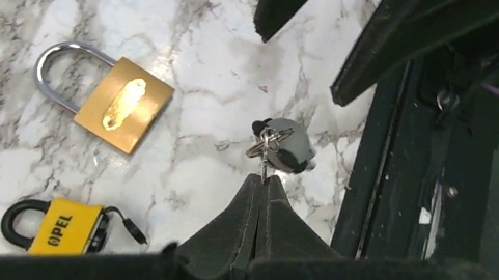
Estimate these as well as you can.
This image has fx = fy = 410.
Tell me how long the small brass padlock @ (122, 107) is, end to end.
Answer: around 10.0 centimeters
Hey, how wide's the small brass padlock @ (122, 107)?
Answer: I'd put it at 5.9 centimeters.
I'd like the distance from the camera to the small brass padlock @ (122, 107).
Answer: It's 32.1 centimeters away.
